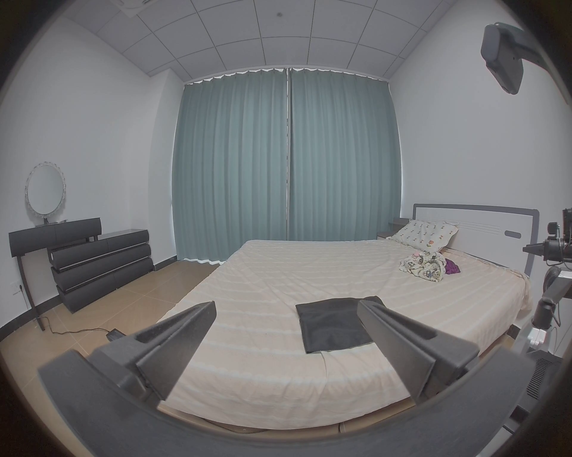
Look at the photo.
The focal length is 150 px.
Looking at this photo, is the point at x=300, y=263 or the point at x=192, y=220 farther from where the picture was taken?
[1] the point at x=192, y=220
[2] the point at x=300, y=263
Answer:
[1] the point at x=192, y=220
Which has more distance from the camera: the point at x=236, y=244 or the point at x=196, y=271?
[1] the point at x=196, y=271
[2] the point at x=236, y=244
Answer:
[2] the point at x=236, y=244
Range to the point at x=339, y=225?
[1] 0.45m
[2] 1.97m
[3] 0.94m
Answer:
[2] 1.97m
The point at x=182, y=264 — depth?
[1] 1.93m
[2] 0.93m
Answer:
[1] 1.93m
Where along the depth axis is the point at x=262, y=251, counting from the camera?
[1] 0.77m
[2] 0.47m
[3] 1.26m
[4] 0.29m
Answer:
[3] 1.26m
